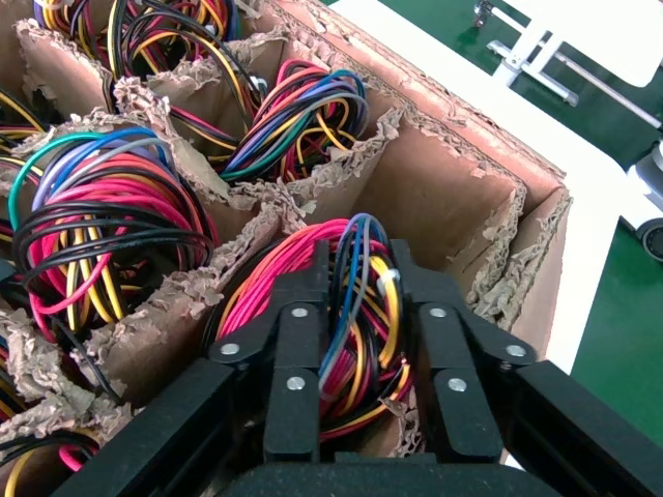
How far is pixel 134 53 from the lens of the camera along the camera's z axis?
201 mm

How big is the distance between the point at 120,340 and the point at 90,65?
0.12 meters

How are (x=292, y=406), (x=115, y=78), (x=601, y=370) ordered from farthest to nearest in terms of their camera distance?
1. (x=601, y=370)
2. (x=115, y=78)
3. (x=292, y=406)

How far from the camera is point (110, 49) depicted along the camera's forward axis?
18.3 centimetres

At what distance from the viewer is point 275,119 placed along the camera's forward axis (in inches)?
6.96

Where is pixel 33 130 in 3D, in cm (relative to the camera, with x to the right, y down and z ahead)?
(-13.0, -5.1, 19.7)

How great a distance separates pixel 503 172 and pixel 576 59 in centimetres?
240.2

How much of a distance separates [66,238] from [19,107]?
0.368 ft

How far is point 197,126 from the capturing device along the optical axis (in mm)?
191

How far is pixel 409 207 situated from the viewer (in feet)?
0.85

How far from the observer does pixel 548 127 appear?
0.77 meters

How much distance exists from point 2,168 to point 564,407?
0.18 meters

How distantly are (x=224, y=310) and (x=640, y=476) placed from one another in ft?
0.39

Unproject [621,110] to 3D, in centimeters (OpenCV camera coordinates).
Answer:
(141.0, -67.4, 217.1)

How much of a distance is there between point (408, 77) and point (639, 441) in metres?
0.19

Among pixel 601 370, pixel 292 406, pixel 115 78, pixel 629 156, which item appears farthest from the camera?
pixel 629 156

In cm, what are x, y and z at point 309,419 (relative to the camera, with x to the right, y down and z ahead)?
(-0.4, 3.2, 8.3)

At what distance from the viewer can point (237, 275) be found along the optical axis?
160 mm

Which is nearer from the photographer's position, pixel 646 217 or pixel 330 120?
pixel 330 120

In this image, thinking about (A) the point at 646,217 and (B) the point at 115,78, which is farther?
(A) the point at 646,217

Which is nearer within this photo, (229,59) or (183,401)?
(183,401)

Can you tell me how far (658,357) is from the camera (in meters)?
1.39

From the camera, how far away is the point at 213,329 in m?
0.15
